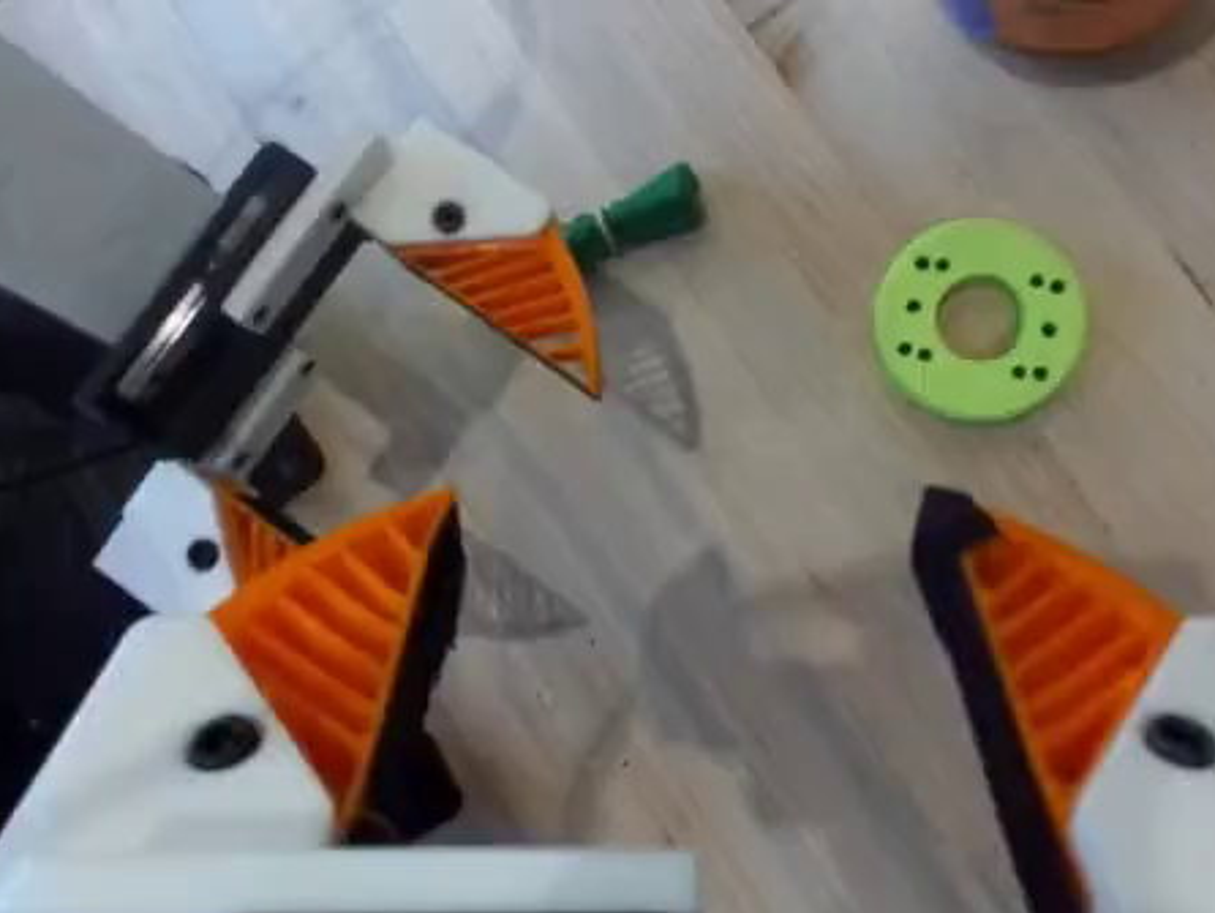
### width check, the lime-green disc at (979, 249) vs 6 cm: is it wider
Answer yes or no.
Yes

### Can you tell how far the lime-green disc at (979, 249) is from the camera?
About 42.9 cm

